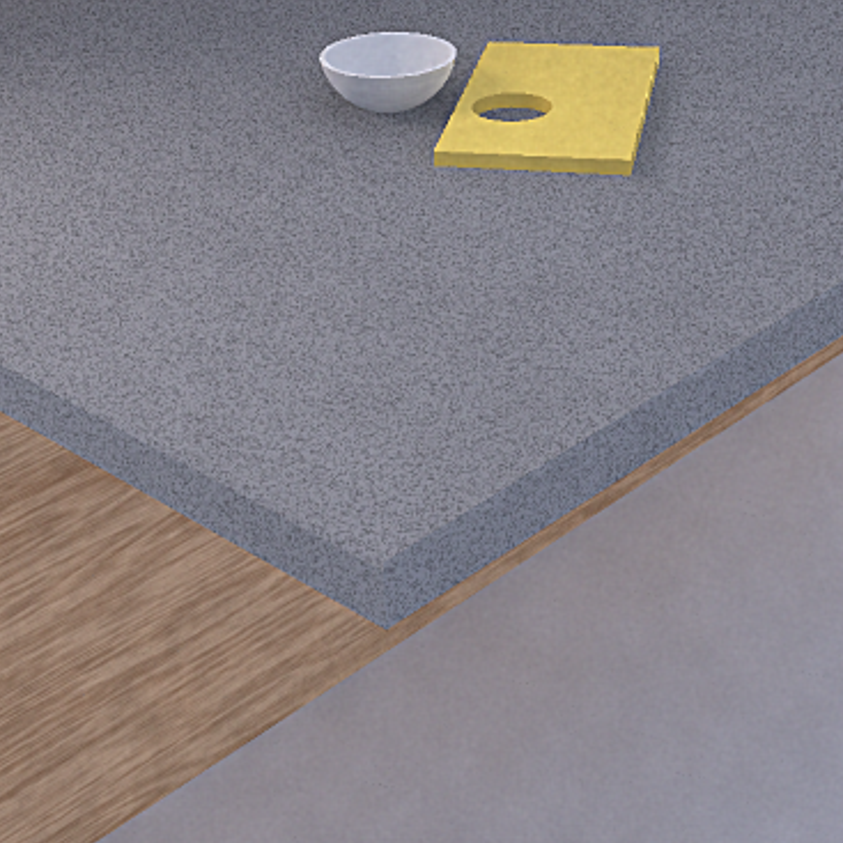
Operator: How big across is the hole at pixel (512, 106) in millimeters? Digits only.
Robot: 46
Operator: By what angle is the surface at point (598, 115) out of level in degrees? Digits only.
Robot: 0
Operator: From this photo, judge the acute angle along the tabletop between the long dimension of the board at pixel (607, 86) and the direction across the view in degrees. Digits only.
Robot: 79
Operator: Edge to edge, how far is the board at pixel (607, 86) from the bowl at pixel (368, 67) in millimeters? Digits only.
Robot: 12
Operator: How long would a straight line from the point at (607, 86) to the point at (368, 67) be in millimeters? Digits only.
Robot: 143
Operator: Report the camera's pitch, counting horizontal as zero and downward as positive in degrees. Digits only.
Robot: 30
